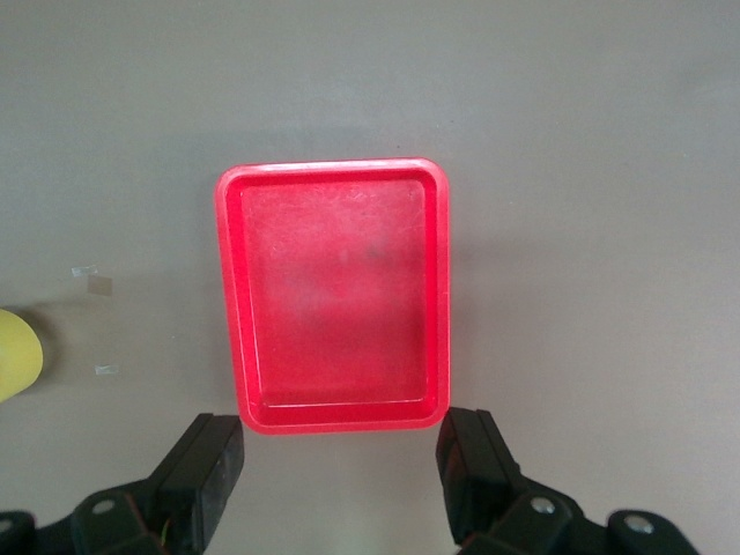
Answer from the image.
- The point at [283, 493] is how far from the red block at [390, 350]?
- not in the image
- Checking: how far is the point at [405, 441] from my camera right now?
- around 0.602m
- What's the as-the-crow-flies distance from the tape at [16, 353] to the point at [605, 134]?
- around 0.727m
- In this picture, how far from the camera is the point at [370, 503]?
- around 0.623m
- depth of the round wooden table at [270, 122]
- not in the image
- Locate the red tray with one point.
- [237, 301]
